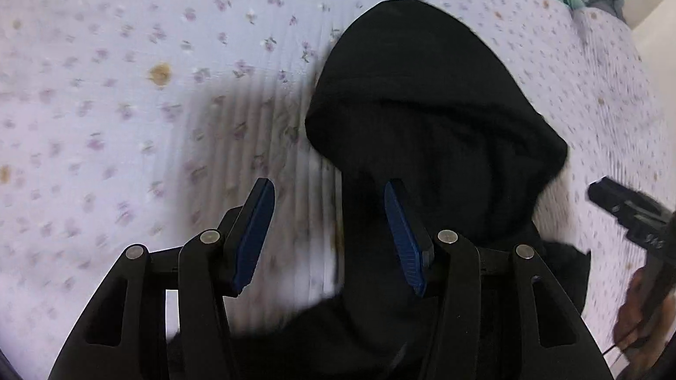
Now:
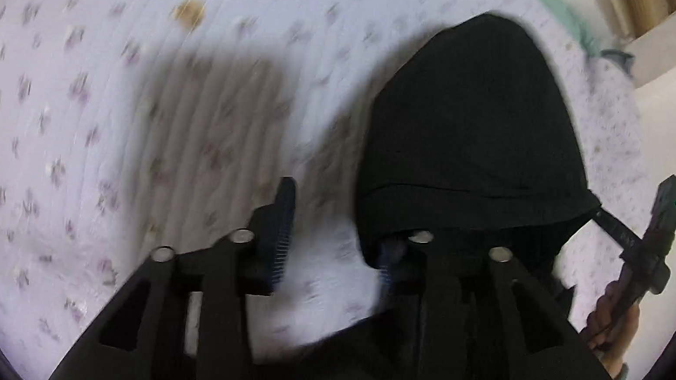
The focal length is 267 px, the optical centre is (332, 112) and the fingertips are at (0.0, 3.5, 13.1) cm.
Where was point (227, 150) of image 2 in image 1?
[202, 167]
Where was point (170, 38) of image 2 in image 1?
[150, 94]
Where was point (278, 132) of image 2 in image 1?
[238, 147]
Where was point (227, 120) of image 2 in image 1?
[199, 145]
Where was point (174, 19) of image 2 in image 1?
[151, 80]
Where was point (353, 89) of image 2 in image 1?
[294, 103]
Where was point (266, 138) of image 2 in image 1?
[229, 154]
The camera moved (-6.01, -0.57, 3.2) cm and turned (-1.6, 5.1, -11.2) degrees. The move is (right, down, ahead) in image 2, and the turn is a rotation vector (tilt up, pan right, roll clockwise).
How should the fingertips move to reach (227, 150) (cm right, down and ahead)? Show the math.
Same point in image 1: (202, 167)
Lens distortion: too large to triangulate
Depth by eye ≈ 13.7 cm
Right of the camera ≈ -5.7 cm
Down from the camera ≈ 2.1 cm
Offset = (right, down, depth) - fingertips = (-5.7, 2.1, 13.7) - (0.0, 3.5, 13.1) = (-5.7, -1.4, 0.6) cm
Between the fingers? no
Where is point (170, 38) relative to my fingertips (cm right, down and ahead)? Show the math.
Same point in image 1: (150, 94)
Lens distortion: too large to triangulate
Depth by eye ≈ 13.6 cm
Right of the camera ≈ -9.9 cm
Down from the camera ≈ -4.6 cm
Offset = (right, down, depth) - fingertips = (-9.9, -4.6, 13.6) - (0.0, 3.5, 13.1) = (-9.9, -8.1, 0.5) cm
Between the fingers? no
